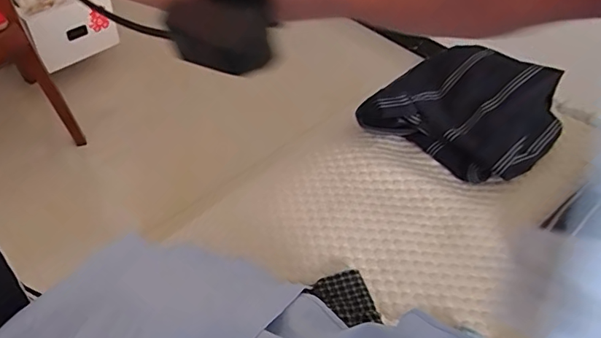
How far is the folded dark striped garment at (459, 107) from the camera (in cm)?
76.2
